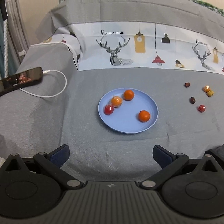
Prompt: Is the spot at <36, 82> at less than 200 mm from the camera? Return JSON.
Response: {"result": false}

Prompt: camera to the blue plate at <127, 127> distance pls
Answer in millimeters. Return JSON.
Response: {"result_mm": 396}

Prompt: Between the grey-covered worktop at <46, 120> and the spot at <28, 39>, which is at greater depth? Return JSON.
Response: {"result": "spot at <28, 39>"}

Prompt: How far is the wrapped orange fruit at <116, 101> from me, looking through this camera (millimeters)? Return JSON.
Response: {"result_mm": 431}

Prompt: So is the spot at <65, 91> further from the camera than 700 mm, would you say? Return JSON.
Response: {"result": false}

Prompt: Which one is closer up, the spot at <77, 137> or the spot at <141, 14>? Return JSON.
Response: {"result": "spot at <77, 137>"}

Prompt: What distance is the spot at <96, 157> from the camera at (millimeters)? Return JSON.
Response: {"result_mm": 337}

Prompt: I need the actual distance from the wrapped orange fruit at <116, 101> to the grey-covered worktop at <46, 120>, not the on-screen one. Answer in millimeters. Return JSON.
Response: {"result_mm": 233}

